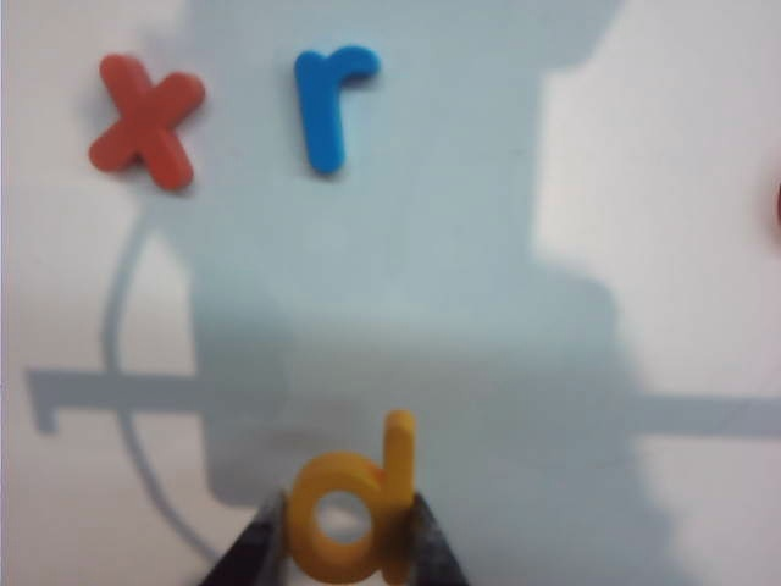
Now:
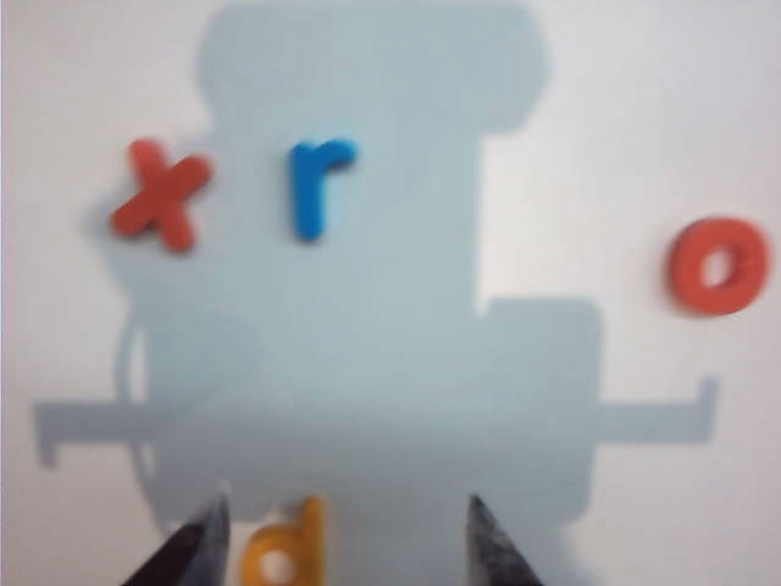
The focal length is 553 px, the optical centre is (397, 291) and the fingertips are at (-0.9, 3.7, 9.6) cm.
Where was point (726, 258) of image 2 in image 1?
out of view
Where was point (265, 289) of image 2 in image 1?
[276, 234]
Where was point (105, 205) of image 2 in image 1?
[82, 136]
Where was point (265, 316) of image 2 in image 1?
[278, 266]
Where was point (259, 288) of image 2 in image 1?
[269, 233]
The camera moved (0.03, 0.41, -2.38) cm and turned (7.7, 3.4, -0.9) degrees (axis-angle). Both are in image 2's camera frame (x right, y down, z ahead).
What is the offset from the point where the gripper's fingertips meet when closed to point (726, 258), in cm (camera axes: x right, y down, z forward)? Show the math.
Match in image 1: out of view, so can't triangulate
Estimated depth ≈ 14.3 cm
Right of the camera = (x − centre x) × depth / focal length = (726 − 397) × 14.3 / 553 = 8.5 cm
Down from the camera = (y − centre y) × depth / focal length = (258 − 291) × 14.3 / 553 = -0.9 cm
Offset = (right, down, depth) − fingertips = (8.5, -0.9, 14.3) − (-0.9, 3.7, 9.6) = (9.4, -4.6, 4.7) cm
Between the fingers? no
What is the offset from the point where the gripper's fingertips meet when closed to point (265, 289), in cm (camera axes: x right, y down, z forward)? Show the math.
Match in image 1: (276, 234)
Lens distortion: small
With the camera's turn undone = (276, 234) rotated by (-7.7, -3.4, 0.9) degrees = (242, 306)
Disparity in x = 242 − 265 = -23 px
Pixels from centre = 242 − 397 = -155 px
Depth = (focal length × move right − pixels from centre × move ahead) / disparity = (553 × 0.03 − (-155) × (-2.38)) / (-23) = (16.59 − 368.9) / (-23) = -352.31 / (-23) = 15.3 cm
Right of the camera = (x − centre x) × depth / focal length = (265 − 397) × 15.3 / 553 = -3.7 cm
Down from the camera = (y − centre y) × depth / focal length = (289 − 291) × 15.3 / 553 = -0.1 cm
Offset = (right, down, depth) − fingertips = (-3.7, -0.1, 15.3) − (-0.9, 3.7, 9.6) = (-2.8, -3.8, 5.7) cm
Between the fingers? no
